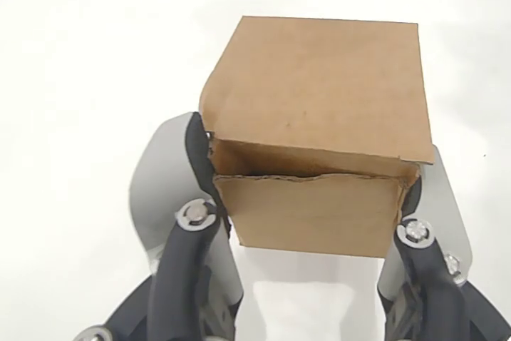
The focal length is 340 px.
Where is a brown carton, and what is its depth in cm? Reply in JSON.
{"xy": [313, 111], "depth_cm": 11.4}
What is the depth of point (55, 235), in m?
0.219
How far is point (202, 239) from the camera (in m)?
0.081
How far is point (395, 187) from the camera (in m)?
0.110
